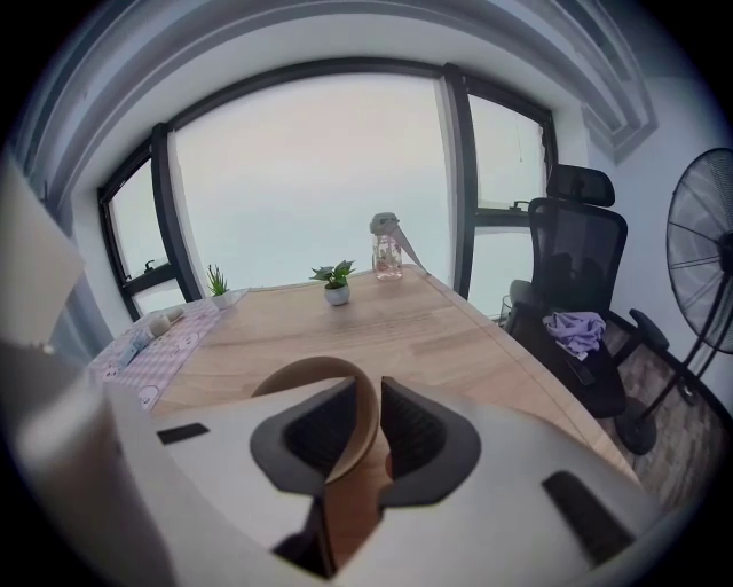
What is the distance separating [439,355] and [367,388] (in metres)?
0.13

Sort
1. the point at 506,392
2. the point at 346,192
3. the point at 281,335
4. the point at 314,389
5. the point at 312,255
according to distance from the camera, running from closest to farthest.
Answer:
the point at 314,389 < the point at 506,392 < the point at 281,335 < the point at 346,192 < the point at 312,255

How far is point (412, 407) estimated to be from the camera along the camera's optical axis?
0.239 feet

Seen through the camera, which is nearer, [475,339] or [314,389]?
[314,389]

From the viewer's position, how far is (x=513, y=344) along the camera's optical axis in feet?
0.70

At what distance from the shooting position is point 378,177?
2.517 ft

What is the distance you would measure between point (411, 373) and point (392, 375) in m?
0.03

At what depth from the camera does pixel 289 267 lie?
0.88 metres

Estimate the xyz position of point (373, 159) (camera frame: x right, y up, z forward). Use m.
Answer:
(0.014, 0.656, 0.730)

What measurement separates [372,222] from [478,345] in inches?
15.01

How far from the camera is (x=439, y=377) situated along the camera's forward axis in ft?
0.64

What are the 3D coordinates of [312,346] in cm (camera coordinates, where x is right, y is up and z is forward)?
(-9.9, -9.1, 27.3)

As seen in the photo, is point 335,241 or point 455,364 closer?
point 455,364

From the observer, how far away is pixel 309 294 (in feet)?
1.55

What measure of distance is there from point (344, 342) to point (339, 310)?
0.360ft

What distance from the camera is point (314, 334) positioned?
30.4cm

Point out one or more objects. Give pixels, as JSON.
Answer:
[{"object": "bowl", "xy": [318, 362]}]

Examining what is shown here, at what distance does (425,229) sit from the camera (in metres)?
0.90
